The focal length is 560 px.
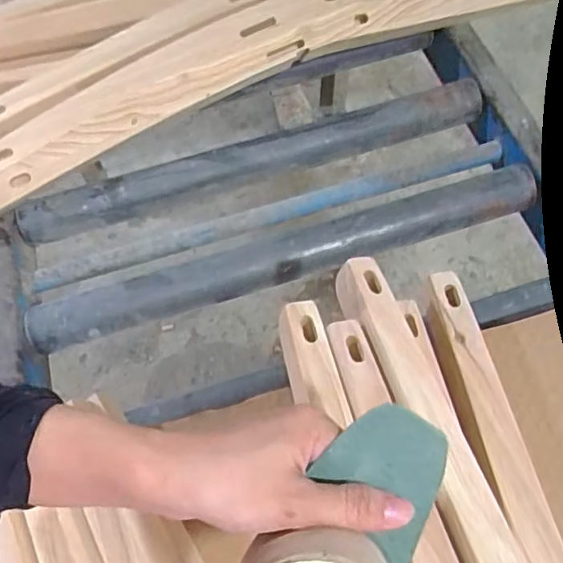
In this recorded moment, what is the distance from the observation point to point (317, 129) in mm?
681

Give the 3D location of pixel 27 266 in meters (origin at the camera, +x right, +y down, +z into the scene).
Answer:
(-0.307, -0.018, 0.678)

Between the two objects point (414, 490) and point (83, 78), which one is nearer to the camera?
point (414, 490)

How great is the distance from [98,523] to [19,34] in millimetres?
636

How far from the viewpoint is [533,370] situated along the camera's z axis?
521 mm

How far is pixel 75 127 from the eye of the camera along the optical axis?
64.8 centimetres

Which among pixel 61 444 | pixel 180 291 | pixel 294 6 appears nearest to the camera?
pixel 61 444

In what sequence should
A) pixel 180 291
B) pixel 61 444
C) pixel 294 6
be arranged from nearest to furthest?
pixel 61 444
pixel 180 291
pixel 294 6

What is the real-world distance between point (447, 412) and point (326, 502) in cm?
17.9

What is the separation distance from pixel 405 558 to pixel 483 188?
45.1 centimetres

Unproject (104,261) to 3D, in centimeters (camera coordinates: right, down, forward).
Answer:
(-21.2, -2.4, 67.2)

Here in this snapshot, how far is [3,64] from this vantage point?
0.74m

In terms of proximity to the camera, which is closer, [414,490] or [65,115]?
[414,490]

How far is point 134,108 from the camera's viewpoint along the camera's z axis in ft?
2.15

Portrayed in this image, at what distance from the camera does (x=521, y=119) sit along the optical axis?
2.163ft

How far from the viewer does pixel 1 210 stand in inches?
25.90

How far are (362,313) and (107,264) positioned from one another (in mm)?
351

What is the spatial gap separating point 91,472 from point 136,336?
1.10 metres

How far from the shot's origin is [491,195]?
0.63 meters

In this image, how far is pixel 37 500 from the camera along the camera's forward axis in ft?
0.95

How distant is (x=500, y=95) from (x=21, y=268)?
1.985ft

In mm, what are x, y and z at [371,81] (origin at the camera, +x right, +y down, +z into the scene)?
(238, -527, 1475)

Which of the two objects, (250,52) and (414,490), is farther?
(250,52)
